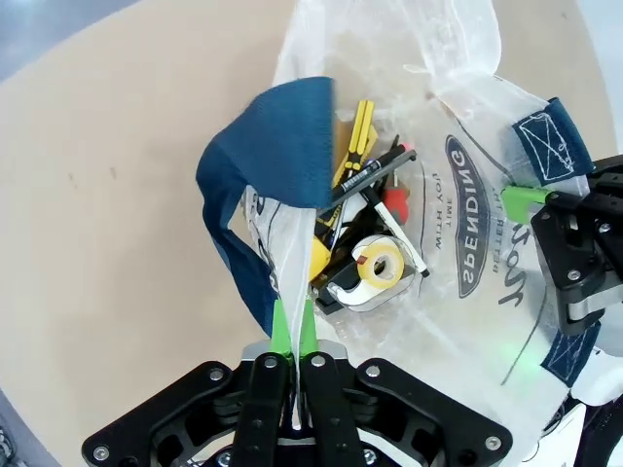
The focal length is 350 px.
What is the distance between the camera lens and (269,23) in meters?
0.352

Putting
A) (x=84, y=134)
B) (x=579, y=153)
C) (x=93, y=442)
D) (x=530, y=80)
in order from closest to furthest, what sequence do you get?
(x=93, y=442) < (x=579, y=153) < (x=84, y=134) < (x=530, y=80)

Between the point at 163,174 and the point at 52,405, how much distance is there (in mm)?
400

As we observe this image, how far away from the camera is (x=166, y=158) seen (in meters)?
0.364

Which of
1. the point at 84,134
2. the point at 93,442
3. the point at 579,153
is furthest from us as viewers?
the point at 84,134

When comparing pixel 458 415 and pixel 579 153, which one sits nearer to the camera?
pixel 458 415

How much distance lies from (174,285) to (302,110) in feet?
1.106

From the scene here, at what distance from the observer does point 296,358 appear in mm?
117

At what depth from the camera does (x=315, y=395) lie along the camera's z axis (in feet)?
0.304

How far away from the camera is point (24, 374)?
374 millimetres

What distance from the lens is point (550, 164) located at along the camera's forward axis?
15.0cm

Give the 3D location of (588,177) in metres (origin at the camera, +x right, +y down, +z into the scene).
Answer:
(0.143, -0.031, 0.140)

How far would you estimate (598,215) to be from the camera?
114 mm

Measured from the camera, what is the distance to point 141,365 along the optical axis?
404 millimetres

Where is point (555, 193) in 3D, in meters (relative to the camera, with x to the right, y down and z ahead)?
(0.125, -0.023, 0.149)

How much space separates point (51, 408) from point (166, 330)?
0.879 feet

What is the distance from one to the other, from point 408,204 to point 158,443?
0.344 meters

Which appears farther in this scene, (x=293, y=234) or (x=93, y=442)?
(x=293, y=234)

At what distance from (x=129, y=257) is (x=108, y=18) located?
294 mm

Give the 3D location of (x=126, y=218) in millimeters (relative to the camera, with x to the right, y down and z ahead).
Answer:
(-213, -23, 368)

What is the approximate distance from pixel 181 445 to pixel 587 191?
19.2 cm

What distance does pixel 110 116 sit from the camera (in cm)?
34.1

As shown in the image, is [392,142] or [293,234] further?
[392,142]
